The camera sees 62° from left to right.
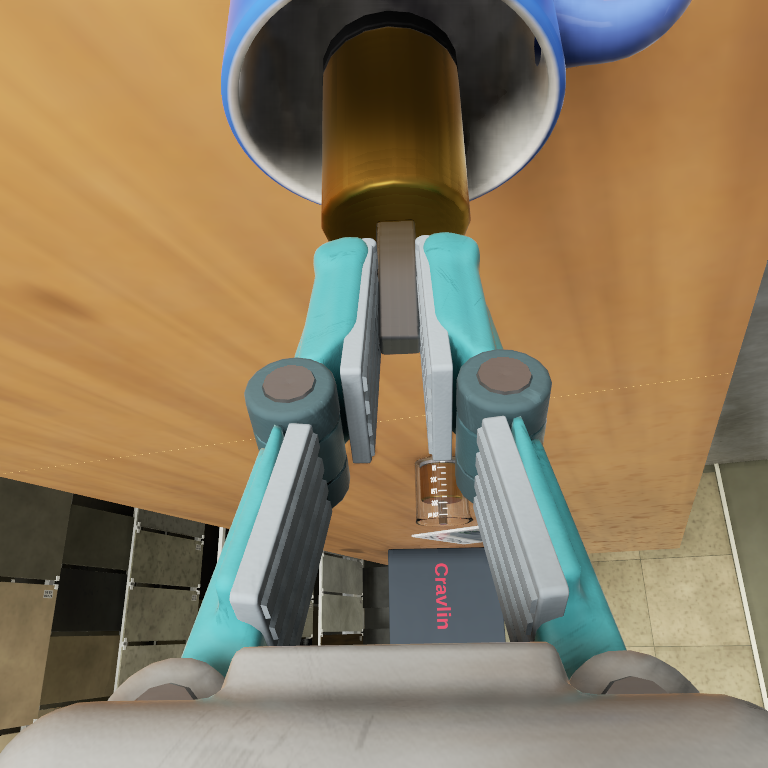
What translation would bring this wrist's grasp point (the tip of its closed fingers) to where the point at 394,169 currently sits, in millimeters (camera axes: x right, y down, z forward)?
(-1, -32, -1)

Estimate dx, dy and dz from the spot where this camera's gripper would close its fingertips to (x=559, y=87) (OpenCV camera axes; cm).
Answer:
(3.6, -5.4, 0.9)

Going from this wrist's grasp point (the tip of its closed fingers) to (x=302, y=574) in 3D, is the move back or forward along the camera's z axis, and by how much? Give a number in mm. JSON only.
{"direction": "back", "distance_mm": 41}

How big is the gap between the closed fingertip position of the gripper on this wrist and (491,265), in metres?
0.275

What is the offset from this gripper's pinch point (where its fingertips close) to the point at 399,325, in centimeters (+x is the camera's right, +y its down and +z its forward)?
(0.0, 0.1, 0.0)

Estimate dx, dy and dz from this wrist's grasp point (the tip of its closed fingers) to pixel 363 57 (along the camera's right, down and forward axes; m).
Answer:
(-0.008, -0.062, 0.012)

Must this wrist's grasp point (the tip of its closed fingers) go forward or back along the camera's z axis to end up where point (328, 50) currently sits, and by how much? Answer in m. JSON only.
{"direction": "forward", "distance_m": 0.023}

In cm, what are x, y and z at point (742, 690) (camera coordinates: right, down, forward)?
(238.3, 203.7, 426.9)

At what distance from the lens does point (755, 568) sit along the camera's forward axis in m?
4.476

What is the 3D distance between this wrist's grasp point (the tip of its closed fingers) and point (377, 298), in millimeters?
7

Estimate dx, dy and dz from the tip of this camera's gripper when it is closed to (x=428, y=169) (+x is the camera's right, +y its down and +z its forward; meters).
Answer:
(0.006, -0.032, 0.000)

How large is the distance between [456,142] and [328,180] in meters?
0.030

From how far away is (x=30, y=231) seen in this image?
354mm

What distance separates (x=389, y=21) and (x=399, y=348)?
0.254 feet

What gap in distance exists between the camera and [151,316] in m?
0.451

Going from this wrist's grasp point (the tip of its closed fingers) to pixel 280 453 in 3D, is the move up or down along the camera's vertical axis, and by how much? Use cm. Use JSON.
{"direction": "down", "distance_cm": 2.3}

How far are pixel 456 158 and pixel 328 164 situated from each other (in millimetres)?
29

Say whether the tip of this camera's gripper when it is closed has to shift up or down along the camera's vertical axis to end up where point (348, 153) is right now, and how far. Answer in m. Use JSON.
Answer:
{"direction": "up", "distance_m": 0.037}

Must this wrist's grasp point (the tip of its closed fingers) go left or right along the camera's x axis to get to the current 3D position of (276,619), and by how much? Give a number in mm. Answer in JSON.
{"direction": "left", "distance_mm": 17}

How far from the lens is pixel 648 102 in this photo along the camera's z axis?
0.903ft
